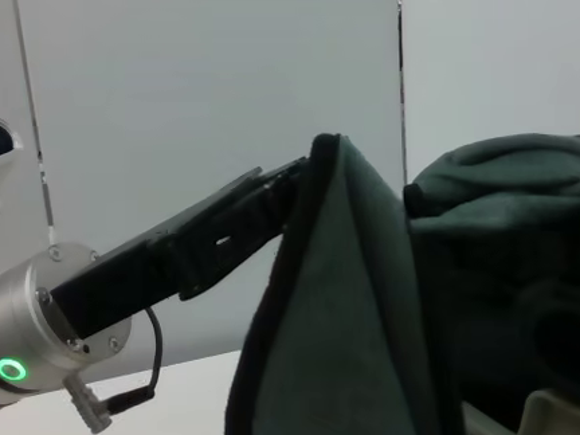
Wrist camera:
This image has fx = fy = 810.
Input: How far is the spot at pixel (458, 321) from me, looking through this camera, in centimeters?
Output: approximately 45.5 centimeters
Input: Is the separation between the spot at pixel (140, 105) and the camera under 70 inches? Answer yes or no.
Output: yes
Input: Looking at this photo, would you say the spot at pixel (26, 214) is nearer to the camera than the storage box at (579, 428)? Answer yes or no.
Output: no
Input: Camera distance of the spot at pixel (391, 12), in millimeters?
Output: approximately 872 millimeters
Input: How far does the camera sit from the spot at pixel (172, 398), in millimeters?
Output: approximately 775 millimeters
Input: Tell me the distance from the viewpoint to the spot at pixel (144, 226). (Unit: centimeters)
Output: approximately 83.2 centimeters
